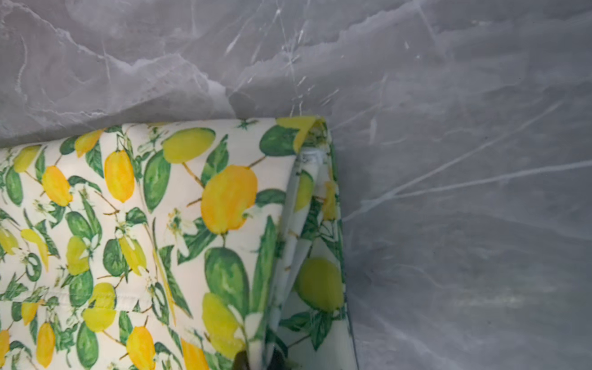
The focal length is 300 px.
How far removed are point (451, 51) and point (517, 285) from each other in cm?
9.0

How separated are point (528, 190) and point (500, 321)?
1.90 inches

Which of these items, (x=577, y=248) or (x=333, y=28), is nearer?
(x=577, y=248)

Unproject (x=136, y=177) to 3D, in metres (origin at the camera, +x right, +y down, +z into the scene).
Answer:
(-0.069, -0.003, 0.123)

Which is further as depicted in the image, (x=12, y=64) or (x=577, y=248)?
(x=12, y=64)

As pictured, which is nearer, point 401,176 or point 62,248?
point 401,176

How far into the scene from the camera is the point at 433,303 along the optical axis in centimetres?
13.2

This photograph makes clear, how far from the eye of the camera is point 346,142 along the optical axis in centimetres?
14.5

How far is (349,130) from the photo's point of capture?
14.4cm

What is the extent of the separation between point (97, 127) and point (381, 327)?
0.201 metres

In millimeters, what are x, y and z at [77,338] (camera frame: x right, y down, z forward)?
(-129, 85, 162)

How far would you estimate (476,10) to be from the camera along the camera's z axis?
0.438ft

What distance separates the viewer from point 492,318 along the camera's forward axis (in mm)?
127

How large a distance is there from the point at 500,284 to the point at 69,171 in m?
0.208

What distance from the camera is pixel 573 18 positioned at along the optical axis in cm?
12.5

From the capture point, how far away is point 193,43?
17.0 centimetres

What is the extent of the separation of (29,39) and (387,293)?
0.963ft

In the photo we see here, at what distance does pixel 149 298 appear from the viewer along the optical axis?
14.7 cm

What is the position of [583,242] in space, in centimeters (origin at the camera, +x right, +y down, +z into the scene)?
(10.2, 2.0, 12.1)

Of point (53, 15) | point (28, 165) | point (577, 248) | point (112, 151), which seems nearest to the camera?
point (577, 248)

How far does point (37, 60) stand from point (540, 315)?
0.325 meters

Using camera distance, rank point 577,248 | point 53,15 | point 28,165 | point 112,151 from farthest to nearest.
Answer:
point 53,15 → point 28,165 → point 112,151 → point 577,248

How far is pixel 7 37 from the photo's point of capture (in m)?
0.219
